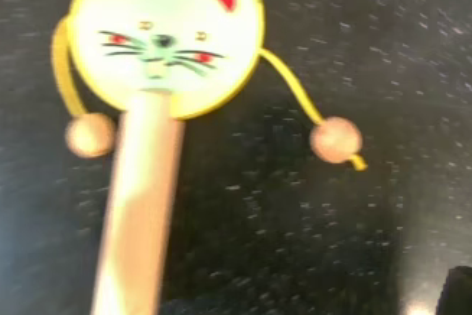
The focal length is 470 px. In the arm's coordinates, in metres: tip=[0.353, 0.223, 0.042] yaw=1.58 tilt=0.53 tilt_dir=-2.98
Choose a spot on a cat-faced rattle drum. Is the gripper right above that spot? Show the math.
Cat-faced rattle drum: pixel (149, 142)
Spot straight below the gripper: (227, 239)
Offset right in the picture ~ -0.019 m
Offset up in the picture ~ 0.026 m
Picture right, in the arm's axes = (cos(yaw), sin(yaw)) = (cos(1.58), sin(1.58)) = (-0.009, 1.000)
Picture up, in the arm's axes = (-sin(yaw), cos(yaw)) = (-1.000, -0.009)
Move = offset right * picture right + offset up * picture up = -0.019 * (-0.009, 1.000) + 0.026 * (-1.000, -0.009) = (-0.026, -0.019) m
Goal = tip + move = (0.353, 0.223) + (-0.026, -0.019) = (0.327, 0.204) m
Length of the move = sqrt((-0.026)**2 + (-0.019)**2) = 0.032 m
Lined up (within 0.02 m)? 0.032 >= 0.02, so no
